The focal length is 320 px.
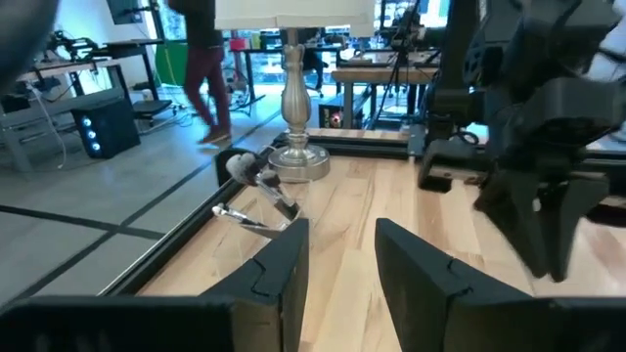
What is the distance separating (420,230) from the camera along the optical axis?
46.9 centimetres

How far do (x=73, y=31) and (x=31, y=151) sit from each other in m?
1.372

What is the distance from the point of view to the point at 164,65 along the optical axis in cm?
419.5

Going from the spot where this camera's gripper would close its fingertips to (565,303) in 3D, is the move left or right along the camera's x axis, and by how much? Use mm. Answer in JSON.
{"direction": "right", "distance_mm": 19}

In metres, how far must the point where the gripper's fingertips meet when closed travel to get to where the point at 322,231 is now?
0.377

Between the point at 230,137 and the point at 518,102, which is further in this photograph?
the point at 230,137

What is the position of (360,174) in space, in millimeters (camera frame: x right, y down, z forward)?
(92, -9, 646)

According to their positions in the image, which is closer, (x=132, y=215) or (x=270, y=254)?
(x=270, y=254)

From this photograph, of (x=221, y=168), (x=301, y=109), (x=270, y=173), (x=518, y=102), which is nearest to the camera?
(x=518, y=102)

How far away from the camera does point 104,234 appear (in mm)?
1989

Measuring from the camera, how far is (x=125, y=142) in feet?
11.064

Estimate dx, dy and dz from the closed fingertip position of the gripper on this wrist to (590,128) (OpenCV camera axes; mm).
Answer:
(190, -56, 118)

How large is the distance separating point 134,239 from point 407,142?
182.5 centimetres

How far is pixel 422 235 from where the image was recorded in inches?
18.09

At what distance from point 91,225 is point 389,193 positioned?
2227 millimetres

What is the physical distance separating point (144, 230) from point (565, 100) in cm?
221.5

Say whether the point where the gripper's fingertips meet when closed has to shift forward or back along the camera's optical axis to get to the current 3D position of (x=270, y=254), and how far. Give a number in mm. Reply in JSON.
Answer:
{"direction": "back", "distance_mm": 33}

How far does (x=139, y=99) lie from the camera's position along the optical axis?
13.635ft

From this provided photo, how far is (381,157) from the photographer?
71.7 centimetres

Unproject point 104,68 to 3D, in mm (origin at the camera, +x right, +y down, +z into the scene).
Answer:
(-2394, -1250, 3560)

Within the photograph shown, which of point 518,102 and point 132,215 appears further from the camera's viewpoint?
point 132,215

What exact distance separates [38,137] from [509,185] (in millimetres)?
4150

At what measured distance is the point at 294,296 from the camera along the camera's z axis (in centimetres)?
7.5

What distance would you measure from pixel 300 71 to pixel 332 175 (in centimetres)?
21.2

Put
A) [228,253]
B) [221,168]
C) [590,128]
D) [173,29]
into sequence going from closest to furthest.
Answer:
[590,128] < [228,253] < [221,168] < [173,29]

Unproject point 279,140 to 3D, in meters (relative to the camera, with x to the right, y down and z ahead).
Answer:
(-0.086, -0.093, 0.762)

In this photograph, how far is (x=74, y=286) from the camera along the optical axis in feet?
5.167
